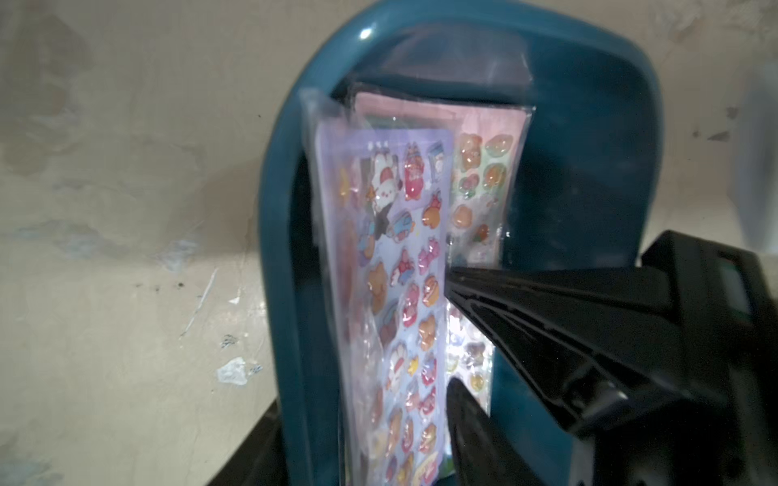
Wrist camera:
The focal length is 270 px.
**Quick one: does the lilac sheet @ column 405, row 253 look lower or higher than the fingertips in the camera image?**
The lilac sheet @ column 405, row 253 is higher in the camera image.

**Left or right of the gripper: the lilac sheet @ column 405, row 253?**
For the lilac sheet @ column 405, row 253, it's right.

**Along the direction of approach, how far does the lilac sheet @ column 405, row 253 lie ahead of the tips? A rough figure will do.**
4 cm ahead.

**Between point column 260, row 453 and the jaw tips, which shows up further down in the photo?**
Point column 260, row 453 is further down in the photo.

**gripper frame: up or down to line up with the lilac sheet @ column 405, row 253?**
Shift up.

